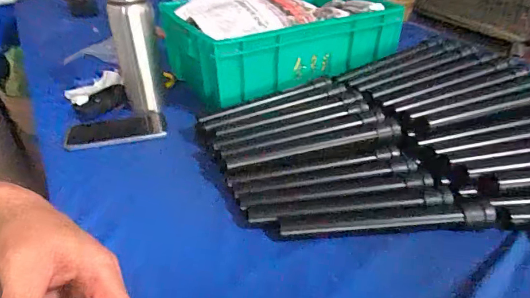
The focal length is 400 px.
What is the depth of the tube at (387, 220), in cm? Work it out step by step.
Endpoints: (279, 230), (496, 214)
Physical size ~ 25.7 cm
Apparent size = sqrt((496 - 279)**2 + (230 - 214)**2) = 218 px
Depth = focal length * physical size / apparent size = 400 * 25.7 / 218 = 47.2 cm
